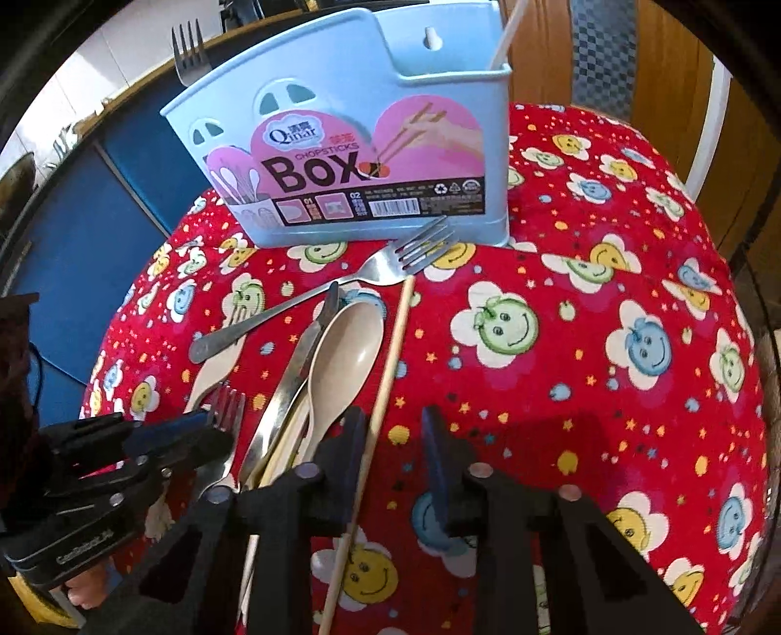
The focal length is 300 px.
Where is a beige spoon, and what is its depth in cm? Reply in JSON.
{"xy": [348, 349], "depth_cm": 13.6}
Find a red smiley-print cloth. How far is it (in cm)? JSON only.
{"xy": [589, 355], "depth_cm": 11.0}
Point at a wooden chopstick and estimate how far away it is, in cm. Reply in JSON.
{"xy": [389, 373], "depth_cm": 13.2}
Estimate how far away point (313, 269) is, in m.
0.164
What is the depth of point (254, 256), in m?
0.185
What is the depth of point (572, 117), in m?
0.211
